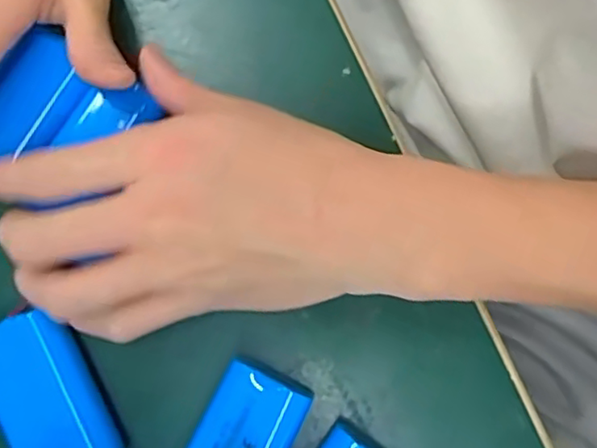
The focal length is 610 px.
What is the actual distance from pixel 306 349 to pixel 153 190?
98mm

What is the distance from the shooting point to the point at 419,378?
27.2 cm

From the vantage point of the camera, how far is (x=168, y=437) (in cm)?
27.1

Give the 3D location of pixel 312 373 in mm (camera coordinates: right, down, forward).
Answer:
(7, 63, 274)

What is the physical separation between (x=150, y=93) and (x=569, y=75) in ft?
0.64

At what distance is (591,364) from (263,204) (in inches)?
11.01

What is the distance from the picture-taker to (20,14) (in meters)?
0.26

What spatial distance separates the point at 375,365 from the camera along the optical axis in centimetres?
27.4

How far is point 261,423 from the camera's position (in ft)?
0.84

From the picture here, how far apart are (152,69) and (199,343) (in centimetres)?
12.4

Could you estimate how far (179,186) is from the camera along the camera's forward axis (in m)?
0.23

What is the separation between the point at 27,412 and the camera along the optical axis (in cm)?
25.9

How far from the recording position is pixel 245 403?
258 millimetres

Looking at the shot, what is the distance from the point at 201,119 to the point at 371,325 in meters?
0.12

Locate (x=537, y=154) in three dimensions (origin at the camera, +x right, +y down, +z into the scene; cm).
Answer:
(13.7, -4.0, 33.4)

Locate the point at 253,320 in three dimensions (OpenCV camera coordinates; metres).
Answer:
(-0.019, 0.042, 0.281)

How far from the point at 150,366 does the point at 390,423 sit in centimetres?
10.7

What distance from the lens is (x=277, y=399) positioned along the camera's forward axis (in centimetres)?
25.6
